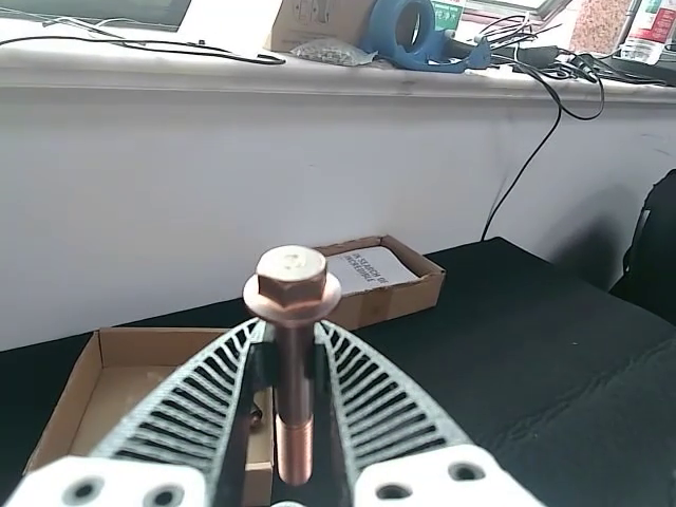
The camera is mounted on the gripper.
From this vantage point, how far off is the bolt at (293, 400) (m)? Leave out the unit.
0.133

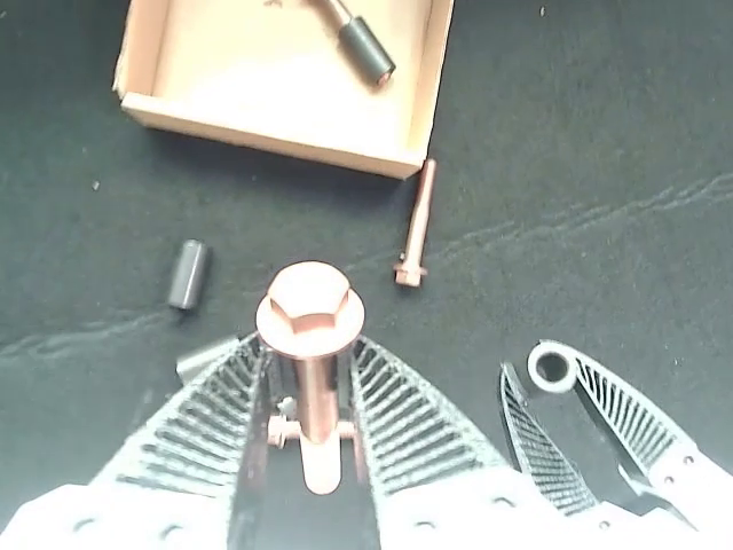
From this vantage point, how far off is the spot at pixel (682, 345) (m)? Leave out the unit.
0.332

